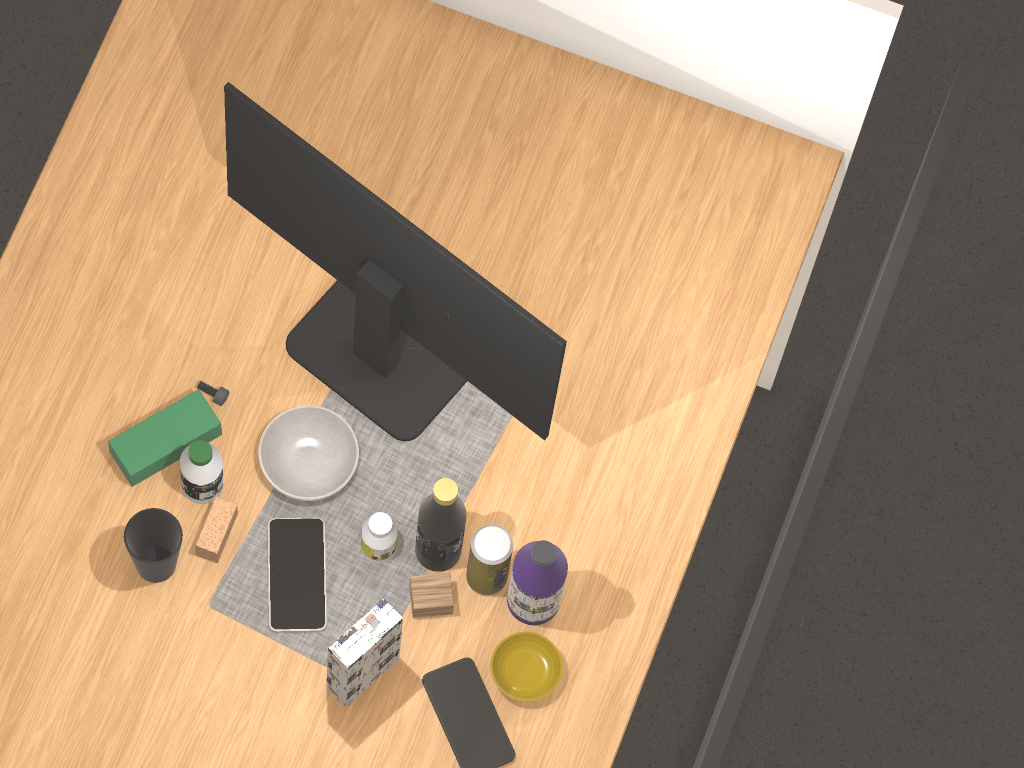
Q: Along the viewing direction, how far away is the spot at pixel (419,509) (cm)? Format: JSON
A: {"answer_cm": 459}
Q: From where the camera sits, does the block at pixel (164,437) lie nearer than the spot at pixel (779,425)? Format: JSON
A: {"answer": true}
Q: Estimate how far from the lens the spot at pixel (262,136) is. Use cm. Format: JSON
A: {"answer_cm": 448}
Q: How much more distant than the spot at pixel (488,554) is the spot at pixel (857,654) (cm)? Format: JSON
A: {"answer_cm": 105}
Q: does the camera sit more than 200 centimetres from the bowl at pixel (308,453)
Format: JSON
A: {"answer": true}
